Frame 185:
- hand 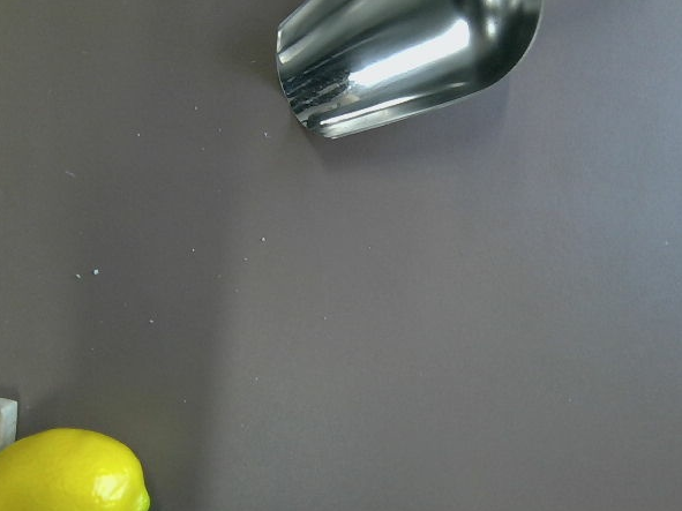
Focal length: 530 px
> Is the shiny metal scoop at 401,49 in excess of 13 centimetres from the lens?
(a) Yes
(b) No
a
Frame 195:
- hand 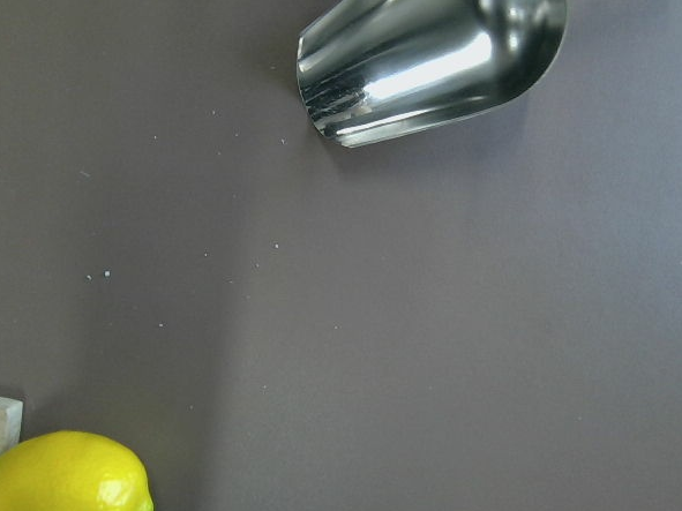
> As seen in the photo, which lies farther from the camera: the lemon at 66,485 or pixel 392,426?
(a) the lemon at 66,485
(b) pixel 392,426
b
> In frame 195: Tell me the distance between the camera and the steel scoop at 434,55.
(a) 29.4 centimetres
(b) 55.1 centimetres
a
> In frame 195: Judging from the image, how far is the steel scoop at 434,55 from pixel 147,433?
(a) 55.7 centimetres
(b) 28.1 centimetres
b
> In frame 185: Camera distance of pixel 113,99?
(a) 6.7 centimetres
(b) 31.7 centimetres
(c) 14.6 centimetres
b
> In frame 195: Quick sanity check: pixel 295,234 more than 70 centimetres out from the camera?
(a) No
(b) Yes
a
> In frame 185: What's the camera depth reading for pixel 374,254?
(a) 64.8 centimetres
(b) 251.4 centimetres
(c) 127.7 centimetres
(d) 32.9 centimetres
d
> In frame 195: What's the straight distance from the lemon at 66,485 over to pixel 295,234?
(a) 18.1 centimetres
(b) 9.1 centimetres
a
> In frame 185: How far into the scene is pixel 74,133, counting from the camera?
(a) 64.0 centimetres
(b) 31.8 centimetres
b
